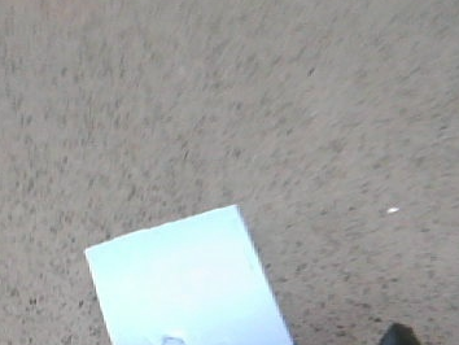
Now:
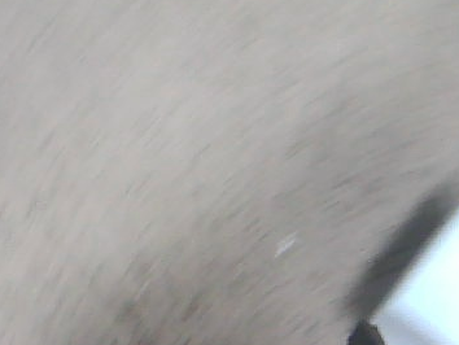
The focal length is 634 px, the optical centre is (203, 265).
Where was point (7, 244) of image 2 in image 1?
[250, 77]
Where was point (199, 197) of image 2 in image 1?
[407, 96]
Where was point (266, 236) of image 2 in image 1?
[452, 138]
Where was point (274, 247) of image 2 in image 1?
[455, 147]
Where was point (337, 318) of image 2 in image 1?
out of view
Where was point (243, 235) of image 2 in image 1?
[433, 131]
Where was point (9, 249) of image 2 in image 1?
[251, 81]
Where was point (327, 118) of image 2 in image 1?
out of view
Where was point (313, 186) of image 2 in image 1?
out of view
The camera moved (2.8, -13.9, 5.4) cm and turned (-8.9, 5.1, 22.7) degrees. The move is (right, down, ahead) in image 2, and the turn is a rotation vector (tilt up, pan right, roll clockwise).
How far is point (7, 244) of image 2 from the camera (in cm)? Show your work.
Same point in image 1: (250, 77)
Lens distortion: small
With the camera's turn undone = (250, 77) rotated by (8.9, -5.1, -22.7) degrees = (95, -27)
Disparity in y = -27 − 244 = -271 px
Pixels from centre = -27 − 265 = -292 px
Depth = (focal length × move down − pixels from centre × move ahead) ÷ disparity = (634 × (-13.9) − (-292) × 5.4) ÷ (-271) = (-8812.6 − (-1576.8)) ÷ (-271) = -7235.8 ÷ (-271) = 26.7 cm
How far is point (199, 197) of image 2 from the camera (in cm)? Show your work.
Same point in image 1: (407, 96)
Lens distortion: small
With the camera's turn undone = (407, 96) rotated by (8.9, -5.1, -22.7) degrees = (255, -67)
Disparity in y = -67 − 197 = -264 px
Pixels from centre = -67 − 265 = -332 px
Depth = (focal length × move down − pixels from centre × move ahead) ÷ disparity = (634 × (-13.9) − (-332) × 5.4) ÷ (-264) = (-8812.6 − (-1792.8)) ÷ (-264) = -7019.8 ÷ (-264) = 26.6 cm
